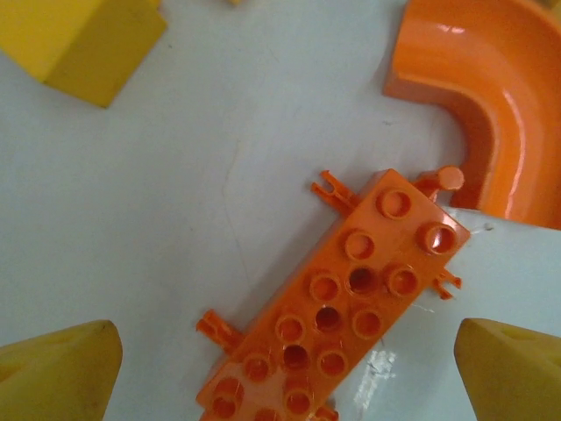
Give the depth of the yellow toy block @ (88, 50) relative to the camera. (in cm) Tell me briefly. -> Close to 9.9 centimeters.
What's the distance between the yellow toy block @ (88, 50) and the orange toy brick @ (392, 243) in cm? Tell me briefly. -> Around 10.5 centimeters.
